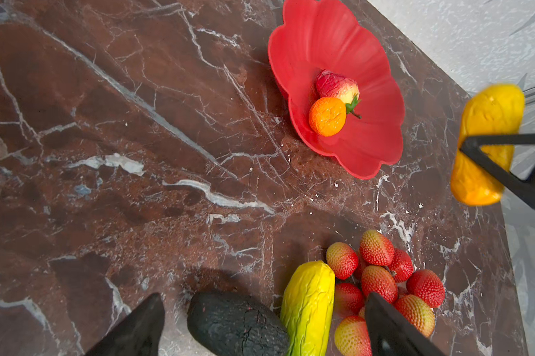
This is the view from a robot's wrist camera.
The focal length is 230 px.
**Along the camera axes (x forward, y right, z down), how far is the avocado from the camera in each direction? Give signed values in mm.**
(180, -25, 110)

